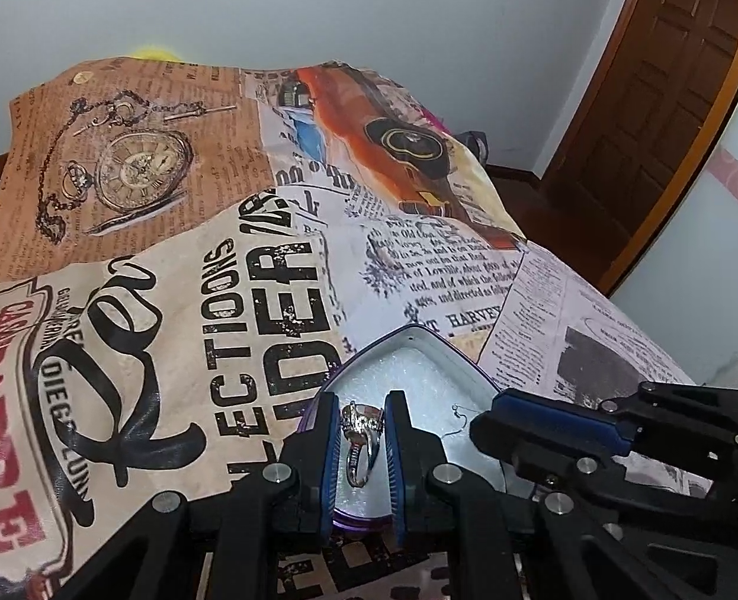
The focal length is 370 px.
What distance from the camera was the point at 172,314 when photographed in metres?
0.18

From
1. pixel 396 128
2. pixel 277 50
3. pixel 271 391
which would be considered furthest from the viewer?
pixel 277 50

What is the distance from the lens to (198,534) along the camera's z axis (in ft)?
0.20

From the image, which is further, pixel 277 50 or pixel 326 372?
pixel 277 50

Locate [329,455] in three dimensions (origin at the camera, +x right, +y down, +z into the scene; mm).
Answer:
(-10, 39, 84)

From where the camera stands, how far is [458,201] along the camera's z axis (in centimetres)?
54.4

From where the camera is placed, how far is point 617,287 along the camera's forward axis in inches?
41.76

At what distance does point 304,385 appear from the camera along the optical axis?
17.6 cm

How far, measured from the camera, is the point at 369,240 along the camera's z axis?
24.9 centimetres

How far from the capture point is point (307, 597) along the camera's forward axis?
0.323ft

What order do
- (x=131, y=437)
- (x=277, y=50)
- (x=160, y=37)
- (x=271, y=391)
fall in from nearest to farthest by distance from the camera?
1. (x=131, y=437)
2. (x=271, y=391)
3. (x=160, y=37)
4. (x=277, y=50)

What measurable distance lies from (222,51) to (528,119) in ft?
5.11

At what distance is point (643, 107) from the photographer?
122.3cm

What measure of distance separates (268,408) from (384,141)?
20.33 inches

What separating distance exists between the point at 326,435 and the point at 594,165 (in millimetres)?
2086

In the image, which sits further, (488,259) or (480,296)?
(488,259)

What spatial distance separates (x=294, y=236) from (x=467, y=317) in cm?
12.3

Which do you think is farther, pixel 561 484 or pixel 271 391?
pixel 271 391

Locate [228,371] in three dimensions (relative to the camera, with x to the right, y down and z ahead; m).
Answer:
(-0.067, 0.033, 0.162)

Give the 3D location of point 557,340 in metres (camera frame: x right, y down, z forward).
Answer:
(0.134, 0.028, 0.234)

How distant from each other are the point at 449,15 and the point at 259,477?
1.62m

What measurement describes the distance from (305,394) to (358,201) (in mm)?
246

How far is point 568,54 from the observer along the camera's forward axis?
1381 millimetres
